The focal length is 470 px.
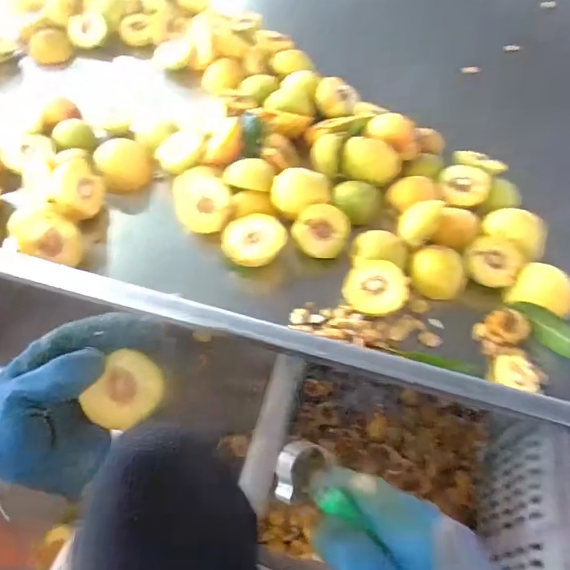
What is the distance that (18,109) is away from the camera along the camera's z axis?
723mm

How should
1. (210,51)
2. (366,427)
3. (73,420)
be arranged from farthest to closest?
1. (366,427)
2. (210,51)
3. (73,420)

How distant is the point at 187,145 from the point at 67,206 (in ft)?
0.538

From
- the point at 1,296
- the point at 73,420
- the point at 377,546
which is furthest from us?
the point at 1,296

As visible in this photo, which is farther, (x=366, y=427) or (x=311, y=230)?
(x=366, y=427)

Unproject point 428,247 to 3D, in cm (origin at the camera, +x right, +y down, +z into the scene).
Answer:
(15.7, -4.0, 51.6)

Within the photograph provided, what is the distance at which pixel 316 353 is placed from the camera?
44.2cm

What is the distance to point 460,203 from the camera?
0.564 metres

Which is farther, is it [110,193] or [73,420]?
[110,193]

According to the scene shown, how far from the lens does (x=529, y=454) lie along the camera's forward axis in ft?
1.973

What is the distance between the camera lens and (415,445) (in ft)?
2.570

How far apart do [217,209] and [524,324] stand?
1.120 feet

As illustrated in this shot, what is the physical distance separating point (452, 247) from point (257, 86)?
0.347 m

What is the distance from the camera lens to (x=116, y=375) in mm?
326

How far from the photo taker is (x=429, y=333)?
1.578 feet

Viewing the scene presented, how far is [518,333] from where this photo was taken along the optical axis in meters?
0.472

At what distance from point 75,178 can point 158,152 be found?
0.358 feet

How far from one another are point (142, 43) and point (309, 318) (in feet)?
1.773

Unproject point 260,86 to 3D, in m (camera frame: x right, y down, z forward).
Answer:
(-0.033, -0.273, 0.657)

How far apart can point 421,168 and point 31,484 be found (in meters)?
0.516

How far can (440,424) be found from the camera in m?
0.809

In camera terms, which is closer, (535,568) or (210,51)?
(535,568)

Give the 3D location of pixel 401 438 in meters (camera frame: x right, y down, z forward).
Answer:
(0.198, 0.262, 0.799)
